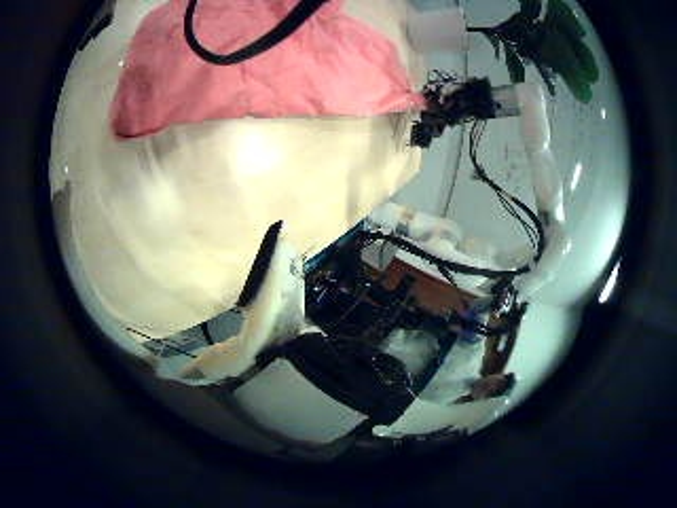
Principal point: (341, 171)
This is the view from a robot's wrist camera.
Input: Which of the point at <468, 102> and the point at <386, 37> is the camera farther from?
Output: The point at <386, 37>
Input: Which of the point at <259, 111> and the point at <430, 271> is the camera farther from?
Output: The point at <430, 271>
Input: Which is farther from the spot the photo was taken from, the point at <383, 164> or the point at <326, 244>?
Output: The point at <383, 164>
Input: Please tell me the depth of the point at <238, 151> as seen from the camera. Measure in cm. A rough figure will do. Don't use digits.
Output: Nineteen centimetres
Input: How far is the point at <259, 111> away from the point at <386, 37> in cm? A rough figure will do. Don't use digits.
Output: Forty-one centimetres
